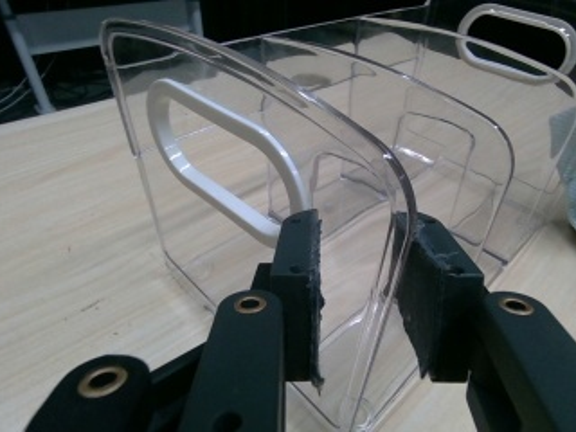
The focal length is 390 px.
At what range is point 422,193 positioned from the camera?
0.996 ft

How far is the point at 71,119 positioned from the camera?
399 mm

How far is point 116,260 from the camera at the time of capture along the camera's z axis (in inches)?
10.06

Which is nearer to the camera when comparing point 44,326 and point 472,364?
point 472,364

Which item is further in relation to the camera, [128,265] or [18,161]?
[18,161]

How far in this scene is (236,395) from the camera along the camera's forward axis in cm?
5.1

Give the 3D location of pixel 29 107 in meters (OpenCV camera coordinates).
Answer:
(-1.153, -0.489, 1.859)

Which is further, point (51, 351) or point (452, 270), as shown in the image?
point (51, 351)

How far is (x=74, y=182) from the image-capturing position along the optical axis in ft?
1.045

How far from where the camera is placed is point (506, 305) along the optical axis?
64mm

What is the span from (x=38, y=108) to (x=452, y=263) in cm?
211.5

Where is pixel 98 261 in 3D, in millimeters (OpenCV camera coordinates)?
(-117, 29, 255)

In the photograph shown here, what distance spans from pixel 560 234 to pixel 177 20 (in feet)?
6.797

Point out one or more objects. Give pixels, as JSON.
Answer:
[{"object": "white oval handle ring", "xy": [216, 162]}]

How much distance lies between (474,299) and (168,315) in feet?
0.621

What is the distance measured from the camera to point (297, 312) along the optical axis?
75mm

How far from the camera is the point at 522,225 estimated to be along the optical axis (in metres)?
0.278

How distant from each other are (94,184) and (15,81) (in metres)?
2.112
